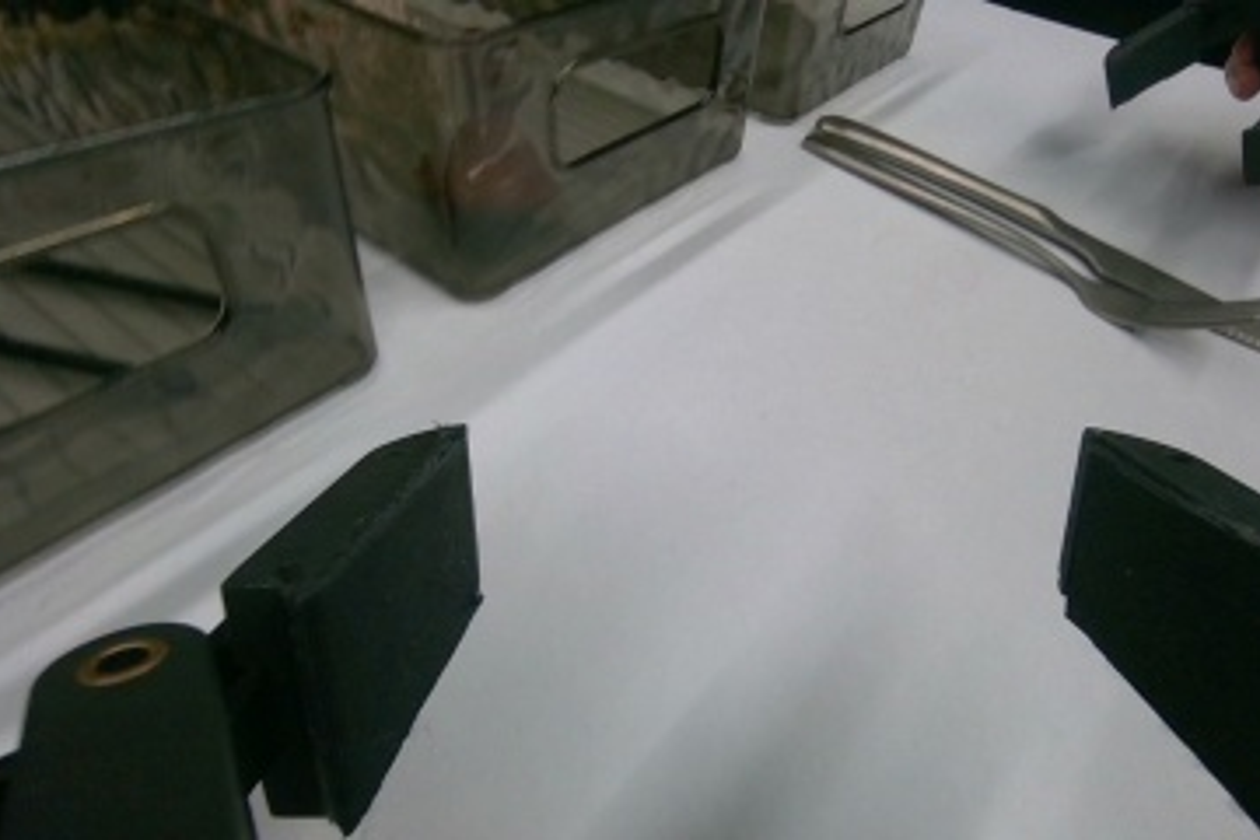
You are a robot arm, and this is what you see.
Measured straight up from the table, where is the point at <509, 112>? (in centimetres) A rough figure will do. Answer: 6
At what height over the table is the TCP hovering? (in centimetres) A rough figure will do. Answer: 6
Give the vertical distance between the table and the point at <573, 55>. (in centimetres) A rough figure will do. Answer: 7
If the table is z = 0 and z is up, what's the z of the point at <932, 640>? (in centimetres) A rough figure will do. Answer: 0
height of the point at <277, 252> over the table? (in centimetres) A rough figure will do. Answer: 5
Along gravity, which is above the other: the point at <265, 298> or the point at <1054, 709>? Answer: point at <265, 298>
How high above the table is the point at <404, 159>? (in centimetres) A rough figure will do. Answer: 4
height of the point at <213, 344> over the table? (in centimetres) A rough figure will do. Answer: 3
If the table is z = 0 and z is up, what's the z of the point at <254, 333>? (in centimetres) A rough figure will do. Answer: 3
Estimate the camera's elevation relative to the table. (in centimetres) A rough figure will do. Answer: 15
